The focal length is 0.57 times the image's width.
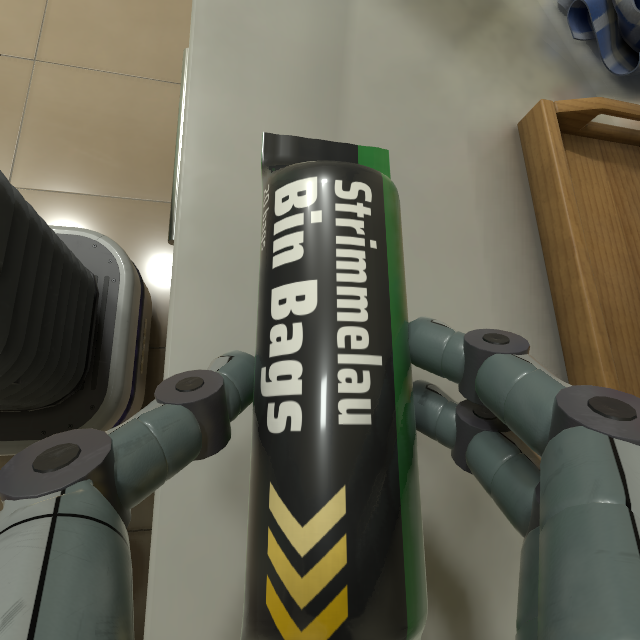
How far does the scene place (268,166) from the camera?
0.141m

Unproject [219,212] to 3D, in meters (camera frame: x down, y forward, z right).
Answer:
(-0.061, 0.214, -0.057)

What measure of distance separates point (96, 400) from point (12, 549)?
80.6cm

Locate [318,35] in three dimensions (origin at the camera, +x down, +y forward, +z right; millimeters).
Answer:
(-201, 267, -1)

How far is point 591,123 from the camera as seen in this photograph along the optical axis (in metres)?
0.285

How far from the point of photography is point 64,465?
0.074 meters

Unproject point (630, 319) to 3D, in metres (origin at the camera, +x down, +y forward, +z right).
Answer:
(0.000, 0.252, 0.207)

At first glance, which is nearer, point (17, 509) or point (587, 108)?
point (17, 509)

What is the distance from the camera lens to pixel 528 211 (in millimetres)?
269

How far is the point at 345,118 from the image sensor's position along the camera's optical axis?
0.253 m

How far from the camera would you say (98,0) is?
1288mm

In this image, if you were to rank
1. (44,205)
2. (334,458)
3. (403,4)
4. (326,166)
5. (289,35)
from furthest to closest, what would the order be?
(44,205) → (403,4) → (289,35) → (326,166) → (334,458)

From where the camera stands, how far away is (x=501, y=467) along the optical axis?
3.60 inches

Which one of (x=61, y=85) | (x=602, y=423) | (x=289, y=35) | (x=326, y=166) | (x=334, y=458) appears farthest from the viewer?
(x=61, y=85)

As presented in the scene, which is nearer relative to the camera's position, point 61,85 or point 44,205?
point 44,205

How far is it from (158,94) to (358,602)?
4.975 feet

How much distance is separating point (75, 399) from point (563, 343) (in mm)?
819

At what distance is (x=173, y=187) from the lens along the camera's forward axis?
12.55 inches

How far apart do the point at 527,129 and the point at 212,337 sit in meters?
0.268

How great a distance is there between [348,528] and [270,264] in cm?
7.4

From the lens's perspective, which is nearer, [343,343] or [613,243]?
[343,343]

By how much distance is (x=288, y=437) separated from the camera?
0.313 feet

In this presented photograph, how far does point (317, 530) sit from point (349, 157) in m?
0.131
